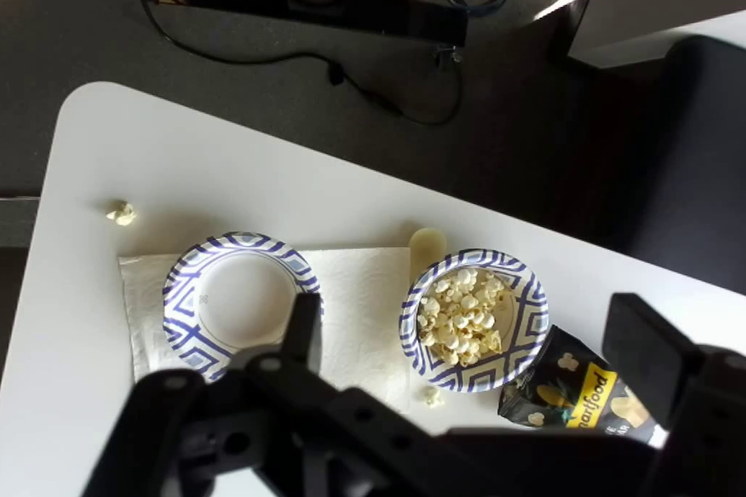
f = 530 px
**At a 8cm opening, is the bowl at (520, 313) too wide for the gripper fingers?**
Yes

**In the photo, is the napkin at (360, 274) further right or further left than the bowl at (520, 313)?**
Left

